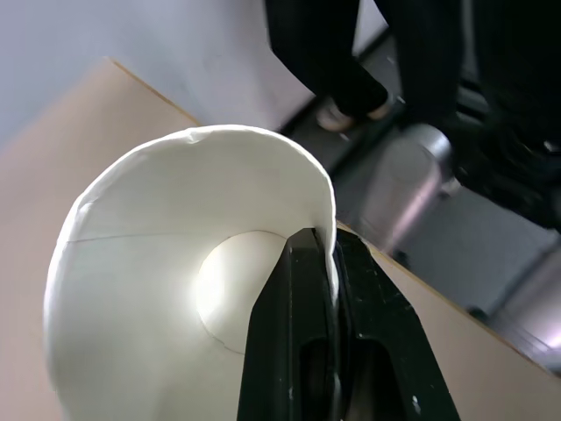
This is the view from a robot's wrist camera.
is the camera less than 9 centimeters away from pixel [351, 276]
yep
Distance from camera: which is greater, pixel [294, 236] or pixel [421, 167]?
pixel [421, 167]
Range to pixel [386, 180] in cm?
45.7 centimeters
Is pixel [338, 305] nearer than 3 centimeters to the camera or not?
nope
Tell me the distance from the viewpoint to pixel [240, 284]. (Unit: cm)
14.0 centimeters
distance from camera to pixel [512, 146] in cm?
31.9 centimeters
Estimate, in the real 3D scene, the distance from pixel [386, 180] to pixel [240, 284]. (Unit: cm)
36.0 centimeters
